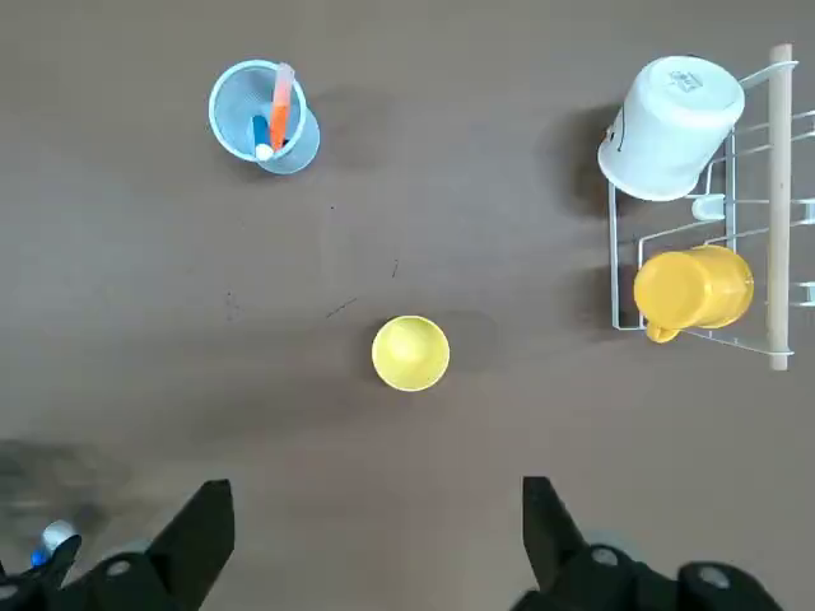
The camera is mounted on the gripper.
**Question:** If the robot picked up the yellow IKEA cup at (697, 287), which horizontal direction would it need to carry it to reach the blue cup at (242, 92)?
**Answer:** left

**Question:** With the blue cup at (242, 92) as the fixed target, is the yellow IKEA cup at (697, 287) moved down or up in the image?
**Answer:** up

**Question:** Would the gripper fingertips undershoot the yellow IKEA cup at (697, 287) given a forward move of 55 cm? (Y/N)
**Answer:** N.

